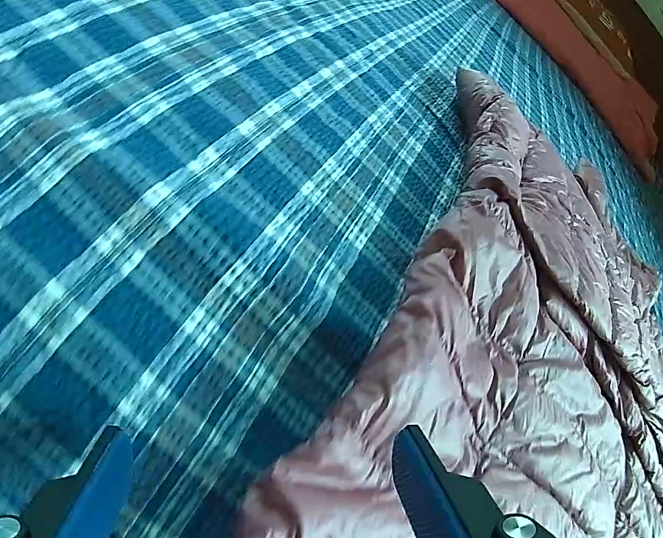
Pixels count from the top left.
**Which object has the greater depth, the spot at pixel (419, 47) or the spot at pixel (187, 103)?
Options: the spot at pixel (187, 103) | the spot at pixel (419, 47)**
the spot at pixel (419, 47)

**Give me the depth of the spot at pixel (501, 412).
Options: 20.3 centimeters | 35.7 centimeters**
20.3 centimeters

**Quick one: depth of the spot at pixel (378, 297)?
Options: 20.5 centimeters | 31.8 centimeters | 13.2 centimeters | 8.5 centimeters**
20.5 centimeters

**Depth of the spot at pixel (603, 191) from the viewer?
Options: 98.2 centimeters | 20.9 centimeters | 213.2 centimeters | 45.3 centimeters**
45.3 centimeters

